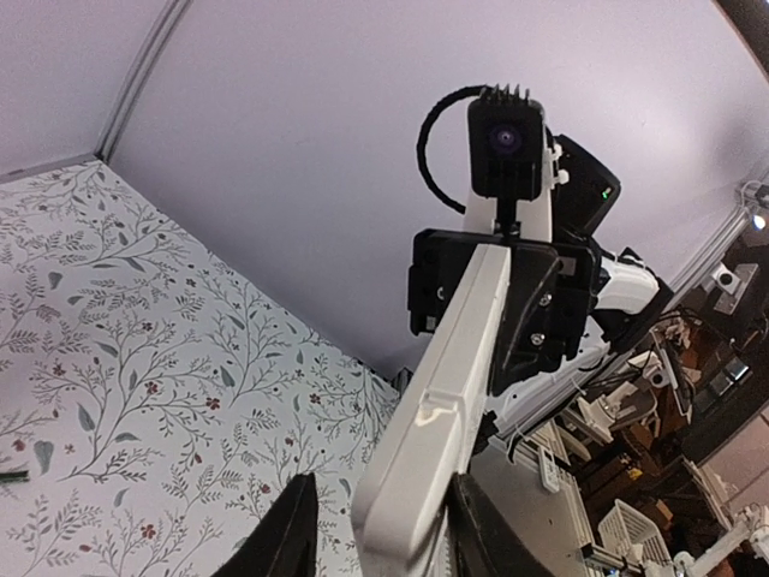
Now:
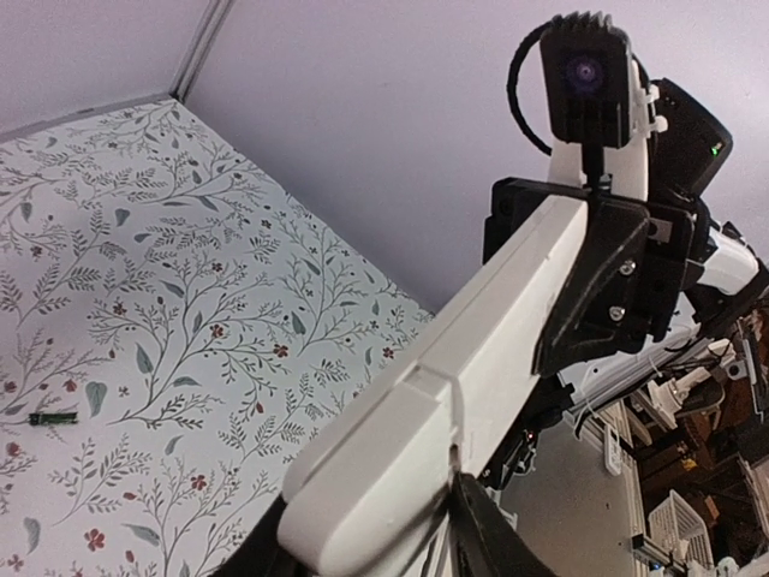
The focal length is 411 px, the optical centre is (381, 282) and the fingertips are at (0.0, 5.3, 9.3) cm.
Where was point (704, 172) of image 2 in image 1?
[596, 213]
